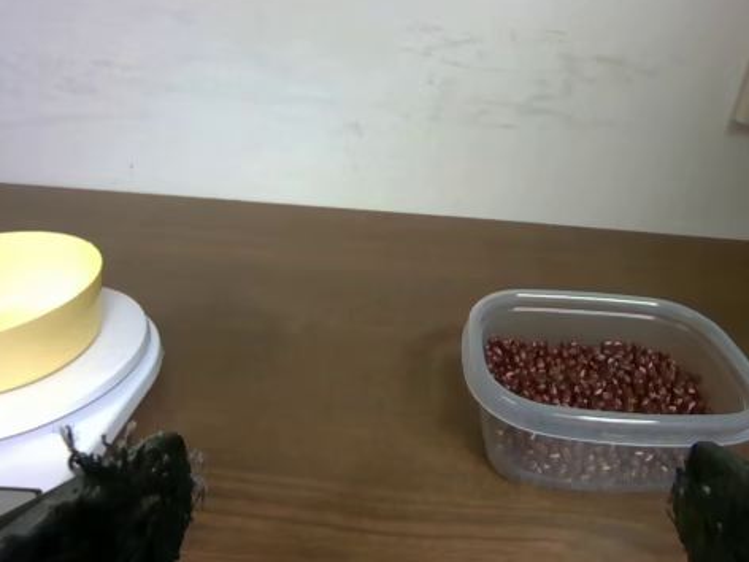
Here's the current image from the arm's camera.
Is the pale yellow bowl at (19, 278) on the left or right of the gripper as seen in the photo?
left

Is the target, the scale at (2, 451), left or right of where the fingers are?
left

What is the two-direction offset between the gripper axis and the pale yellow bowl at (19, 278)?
left: 276 millimetres and down: 69 millimetres

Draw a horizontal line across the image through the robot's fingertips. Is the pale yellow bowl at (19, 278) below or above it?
above

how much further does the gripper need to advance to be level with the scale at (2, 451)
about 127 millimetres

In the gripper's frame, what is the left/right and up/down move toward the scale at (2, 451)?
left: 225 millimetres and down: 119 millimetres

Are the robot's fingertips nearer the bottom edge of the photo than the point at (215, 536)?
no

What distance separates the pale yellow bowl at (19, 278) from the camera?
about 332 millimetres

